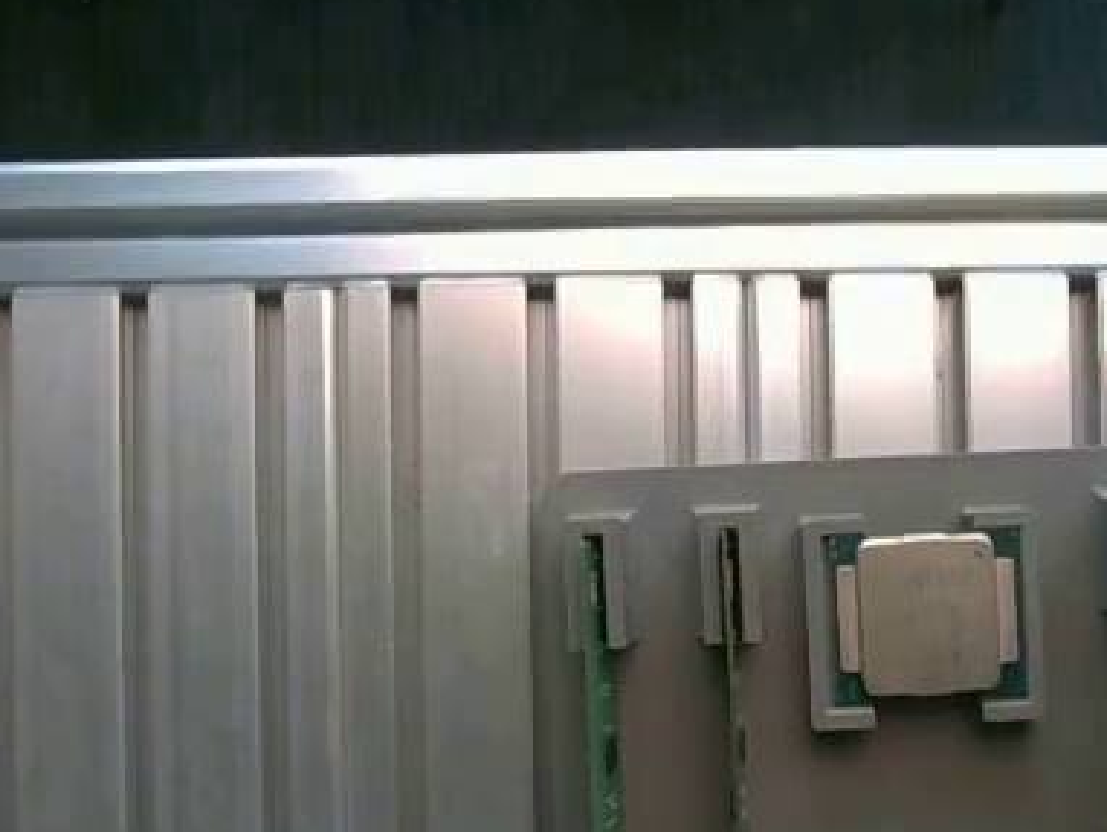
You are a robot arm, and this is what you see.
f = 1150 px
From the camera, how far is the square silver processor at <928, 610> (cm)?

Its depth is about 31.2 centimeters.

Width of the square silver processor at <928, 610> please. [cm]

Looks like 3.9 centimeters.

